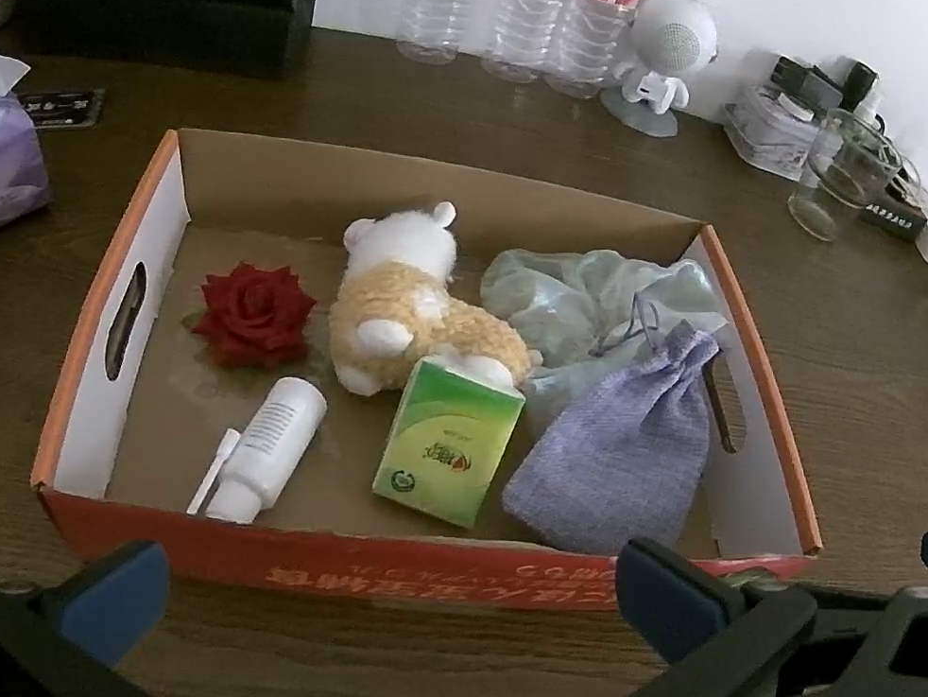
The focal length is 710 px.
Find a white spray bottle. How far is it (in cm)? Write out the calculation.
Position in the image: (268, 442)
Endpoints: (238, 438), (294, 471)
Size in the image = √((294 − 238)² + (471 − 438)²) = 65 px
Actual size ≈ 2.9 cm
Depth = focal length × actual size ÷ size in the image = 710 × 2.9 ÷ 65 = 31.7 cm
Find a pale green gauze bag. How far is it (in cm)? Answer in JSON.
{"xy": [571, 295], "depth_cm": 37.0}
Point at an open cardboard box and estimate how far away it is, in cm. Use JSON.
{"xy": [297, 557], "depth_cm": 25.7}
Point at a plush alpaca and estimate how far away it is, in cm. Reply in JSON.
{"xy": [410, 304], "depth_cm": 32.6}
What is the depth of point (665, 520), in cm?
31.3
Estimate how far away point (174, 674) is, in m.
0.264
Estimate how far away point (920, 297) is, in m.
0.560
